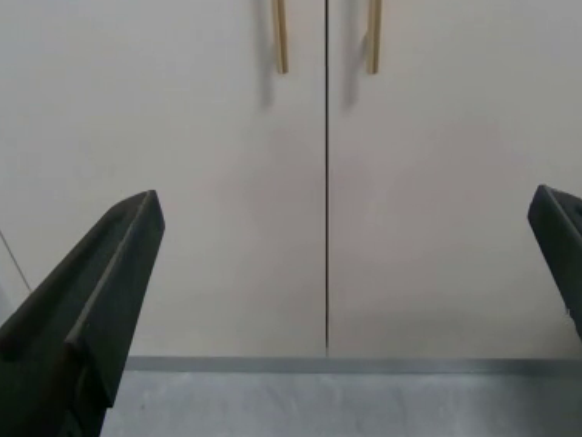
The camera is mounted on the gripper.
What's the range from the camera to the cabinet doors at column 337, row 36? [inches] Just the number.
18.1

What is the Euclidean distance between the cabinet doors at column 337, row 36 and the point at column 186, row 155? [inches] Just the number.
8.0

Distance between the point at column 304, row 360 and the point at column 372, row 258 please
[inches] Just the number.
11.2

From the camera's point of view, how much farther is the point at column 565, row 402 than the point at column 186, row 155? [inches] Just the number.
9.0

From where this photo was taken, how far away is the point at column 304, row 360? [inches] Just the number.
32.5

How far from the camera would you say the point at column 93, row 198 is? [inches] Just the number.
23.3

